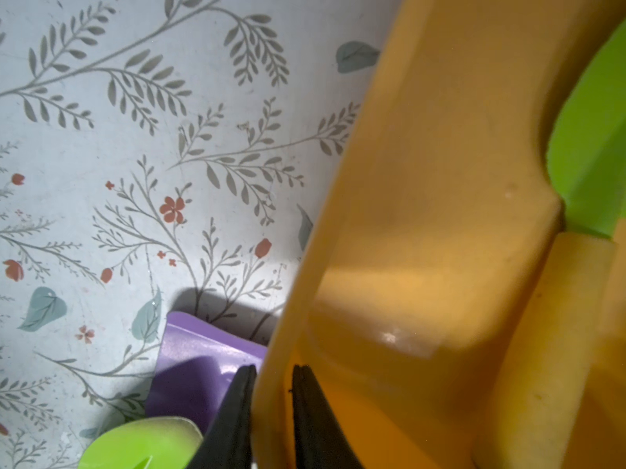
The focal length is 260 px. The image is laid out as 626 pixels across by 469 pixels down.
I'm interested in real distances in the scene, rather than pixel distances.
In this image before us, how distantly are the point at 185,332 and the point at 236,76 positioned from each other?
0.402 feet

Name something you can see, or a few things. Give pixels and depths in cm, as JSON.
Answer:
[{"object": "yellow handle", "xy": [556, 348], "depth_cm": 12.2}]

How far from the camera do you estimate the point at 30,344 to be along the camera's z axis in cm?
13.2

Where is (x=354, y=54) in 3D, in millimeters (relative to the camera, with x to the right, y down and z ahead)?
(16, -71, 113)

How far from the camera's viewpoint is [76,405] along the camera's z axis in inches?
5.61

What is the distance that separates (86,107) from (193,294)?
98 millimetres

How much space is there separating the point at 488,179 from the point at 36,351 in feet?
0.823

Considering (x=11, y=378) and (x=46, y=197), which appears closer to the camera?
(x=46, y=197)

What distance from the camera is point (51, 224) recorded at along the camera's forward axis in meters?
0.119

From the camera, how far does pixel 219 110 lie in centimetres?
11.4

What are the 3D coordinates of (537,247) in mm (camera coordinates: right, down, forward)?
(98, 5, 133)

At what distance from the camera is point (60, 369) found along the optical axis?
0.137m

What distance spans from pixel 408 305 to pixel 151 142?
0.143 m

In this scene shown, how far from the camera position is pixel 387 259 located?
0.425ft

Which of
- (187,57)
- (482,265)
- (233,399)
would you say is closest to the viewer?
(233,399)

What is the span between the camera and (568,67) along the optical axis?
11.5cm

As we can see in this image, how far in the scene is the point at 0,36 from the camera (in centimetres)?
9.9
